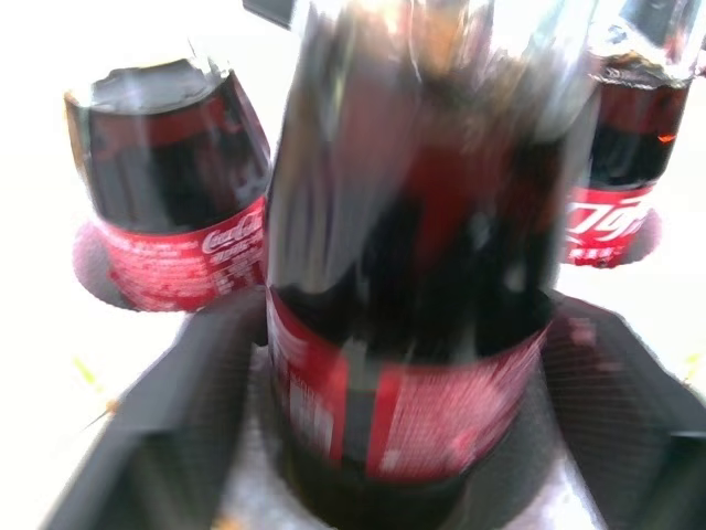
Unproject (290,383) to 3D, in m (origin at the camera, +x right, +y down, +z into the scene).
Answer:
(-0.010, 0.019, 0.069)

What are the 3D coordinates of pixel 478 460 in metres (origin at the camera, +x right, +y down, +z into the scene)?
(0.022, 0.034, 0.075)

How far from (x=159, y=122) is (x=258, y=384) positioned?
2.33 inches

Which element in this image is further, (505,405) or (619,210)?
(619,210)

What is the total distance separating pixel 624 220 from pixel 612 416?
0.072 meters

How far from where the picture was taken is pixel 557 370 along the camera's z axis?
0.255 feet

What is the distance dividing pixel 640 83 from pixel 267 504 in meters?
0.126

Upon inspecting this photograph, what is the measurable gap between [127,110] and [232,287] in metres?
0.048

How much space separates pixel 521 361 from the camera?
67mm

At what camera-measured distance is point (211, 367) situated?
0.220ft

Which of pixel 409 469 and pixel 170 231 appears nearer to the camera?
pixel 409 469

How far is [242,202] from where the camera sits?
0.108 meters

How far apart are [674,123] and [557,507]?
0.100m

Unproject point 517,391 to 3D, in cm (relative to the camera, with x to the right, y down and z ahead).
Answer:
(2.7, 2.1, 7.2)

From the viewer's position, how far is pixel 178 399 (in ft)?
0.200

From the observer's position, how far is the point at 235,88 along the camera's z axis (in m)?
0.106

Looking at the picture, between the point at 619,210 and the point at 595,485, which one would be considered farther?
the point at 619,210

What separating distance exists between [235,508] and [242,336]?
31 millimetres

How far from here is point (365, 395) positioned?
60 mm

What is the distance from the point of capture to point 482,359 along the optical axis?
60mm

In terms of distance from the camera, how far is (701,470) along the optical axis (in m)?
0.056
